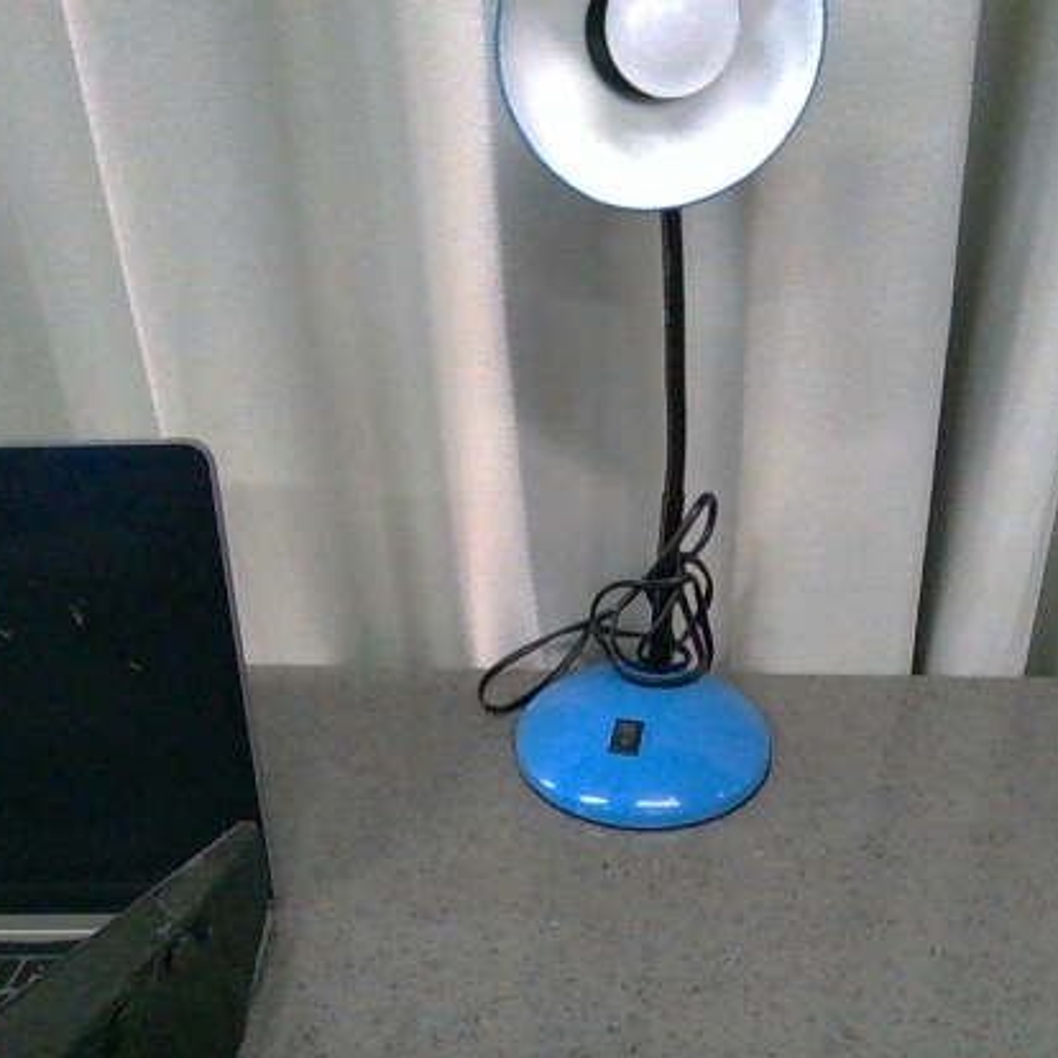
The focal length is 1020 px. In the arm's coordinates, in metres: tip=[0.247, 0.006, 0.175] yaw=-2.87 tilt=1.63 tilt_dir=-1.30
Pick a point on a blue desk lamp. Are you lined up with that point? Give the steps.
Blue desk lamp: pixel (645, 742)
Where the gripper would land if lowered straight down: below the picture
Gap right in the picture ~ 0.018 m
Gap up in the picture ~ 0.362 m
Picture right, in the arm's axes = (cos(yaw), sin(yaw)) = (cos(-2.87), sin(-2.87)) = (-0.963, -0.268)
Picture up, in the arm's axes = (-sin(yaw), cos(yaw)) = (0.268, -0.963)
Move = gap right * picture right + gap up * picture up = 0.018 * (-0.963, -0.268) + 0.362 * (0.268, -0.963) = (0.080, -0.353) m
Goal = tip + move = (0.247, 0.006) + (0.080, -0.353) = (0.327, -0.347) m
Length of the move = sqrt(0.080**2 + (-0.353)**2) = 0.362 m
Lined up (within 0.02 m)? 0.362 >= 0.02, so no
